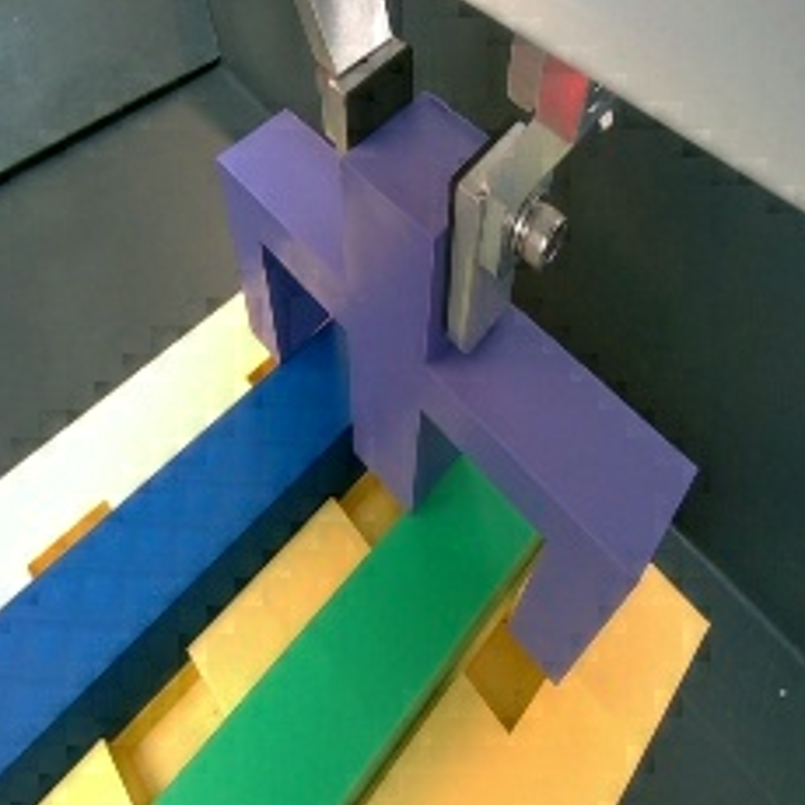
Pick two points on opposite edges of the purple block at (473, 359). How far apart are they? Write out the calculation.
Real size ≈ 15.8 cm
Endpoints: (277, 121), (642, 564)
Size in pixels = sqrt((642 - 277)^2 + (564 - 121)^2) = 574 px
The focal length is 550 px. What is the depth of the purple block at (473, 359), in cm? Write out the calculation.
Distance = focal length * real size / size in pixels = 550 * 15.8 / 574 = 15.1 cm
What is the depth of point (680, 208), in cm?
23.7
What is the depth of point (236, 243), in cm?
20.8
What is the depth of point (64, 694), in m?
0.165
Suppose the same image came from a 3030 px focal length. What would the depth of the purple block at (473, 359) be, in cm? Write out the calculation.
Distance = focal length * real size / size in pixels = 3030 * 15.8 / 574 = 83.4 cm
